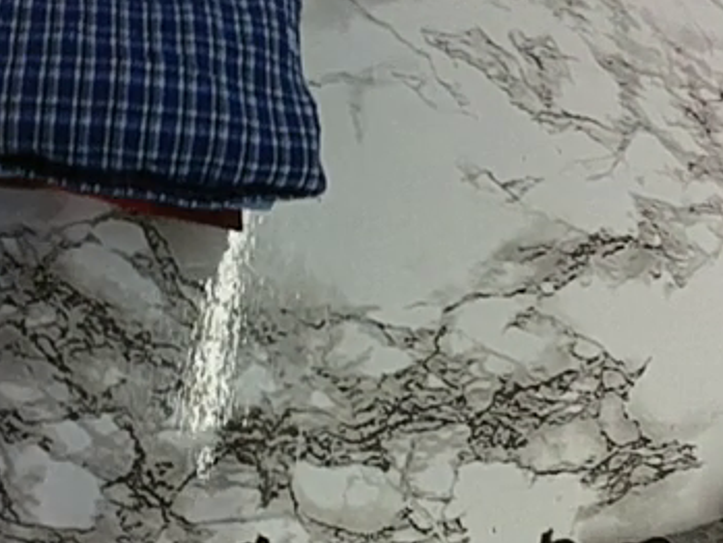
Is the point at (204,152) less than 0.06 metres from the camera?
No.
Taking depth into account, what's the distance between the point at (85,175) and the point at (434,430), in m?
About 0.149 metres, straight-line.
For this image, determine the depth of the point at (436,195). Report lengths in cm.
About 25.1 centimetres from the camera.
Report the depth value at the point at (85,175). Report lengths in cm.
The point at (85,175) sits about 13.9 centimetres away.
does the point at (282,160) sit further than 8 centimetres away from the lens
Yes.
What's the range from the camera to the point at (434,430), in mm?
237 millimetres, roughly.
